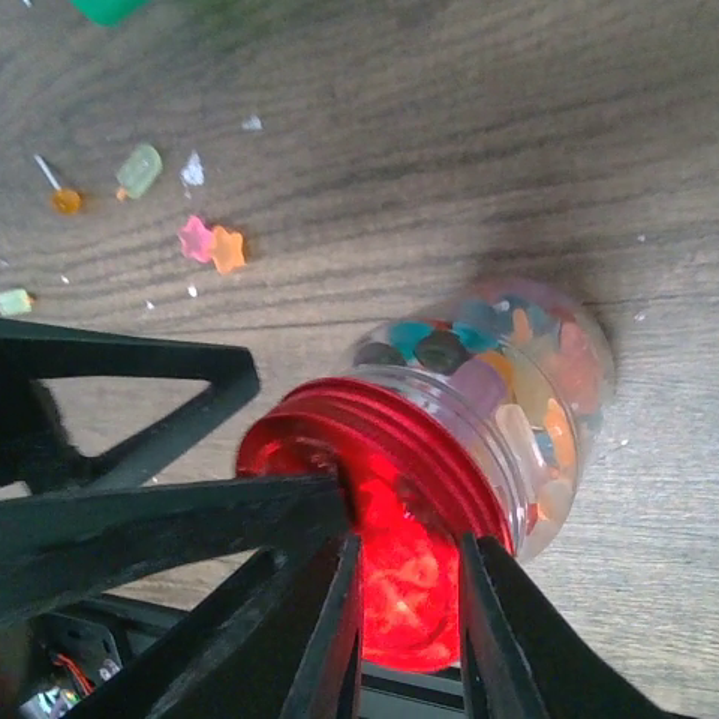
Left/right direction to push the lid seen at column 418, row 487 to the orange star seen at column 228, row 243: left.
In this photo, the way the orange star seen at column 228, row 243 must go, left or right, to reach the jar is right.
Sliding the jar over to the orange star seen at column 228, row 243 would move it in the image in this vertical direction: up.
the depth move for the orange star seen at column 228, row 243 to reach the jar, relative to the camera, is closer
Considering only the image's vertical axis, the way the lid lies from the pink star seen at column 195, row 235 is down.
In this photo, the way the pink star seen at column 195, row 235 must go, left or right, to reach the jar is right.
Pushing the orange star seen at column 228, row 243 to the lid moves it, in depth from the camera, closer
